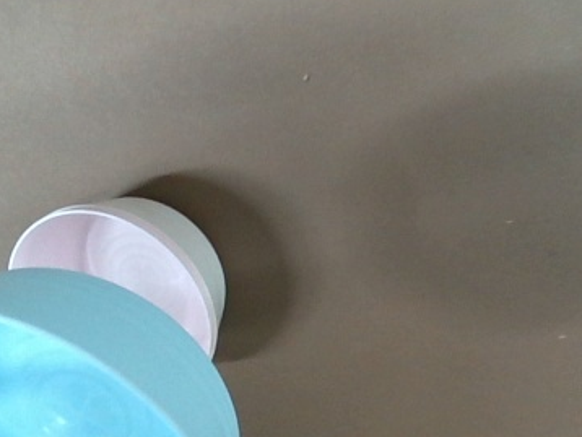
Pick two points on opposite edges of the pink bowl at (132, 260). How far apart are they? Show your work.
Actual size ≈ 9.9 cm
Edges: (44, 217), (224, 297)
Size in the image = sqrt((224 - 44)^2 + (297 - 217)^2) = 197 px
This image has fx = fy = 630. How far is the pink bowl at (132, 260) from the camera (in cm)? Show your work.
Depth = focal length * actual size / size in the image = 630 * 9.9 / 197 = 31.7 cm
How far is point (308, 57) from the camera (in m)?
0.297
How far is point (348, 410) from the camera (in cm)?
37.7
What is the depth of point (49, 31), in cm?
32.6
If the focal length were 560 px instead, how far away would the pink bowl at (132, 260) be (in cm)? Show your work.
Depth = focal length * actual size / size in the image = 560 * 9.9 / 197 = 28.1 cm
